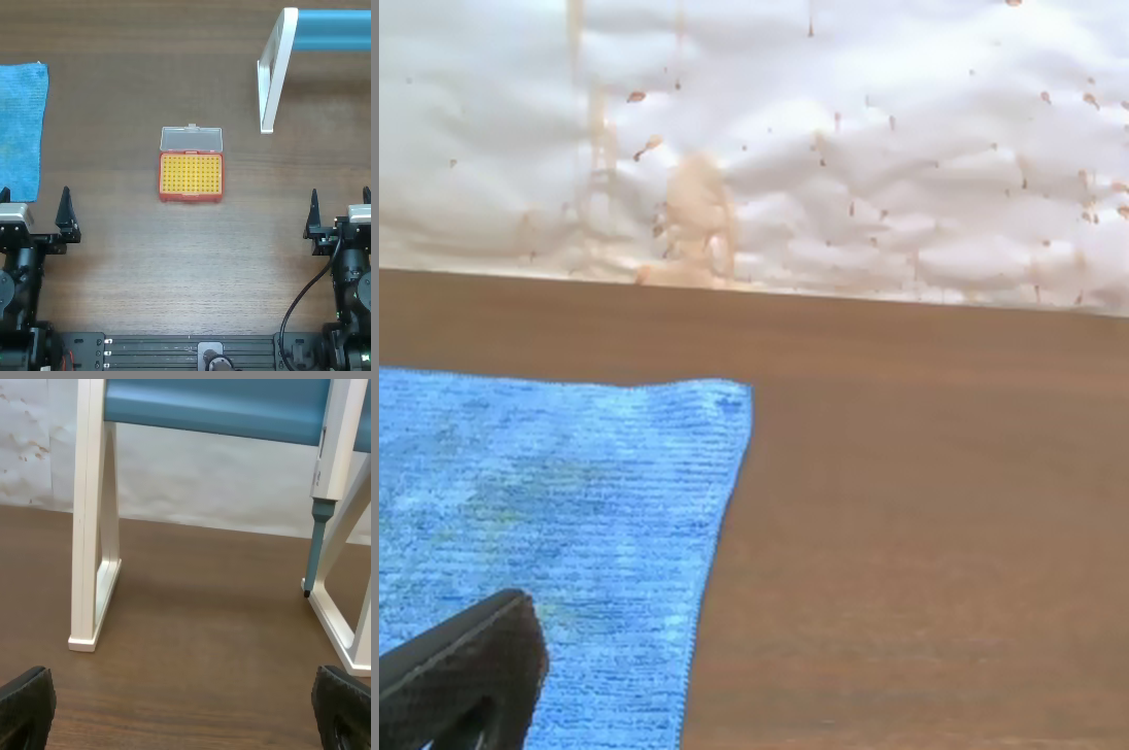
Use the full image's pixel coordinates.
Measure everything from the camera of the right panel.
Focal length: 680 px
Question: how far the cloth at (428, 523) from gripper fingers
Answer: It's 32.2 cm.

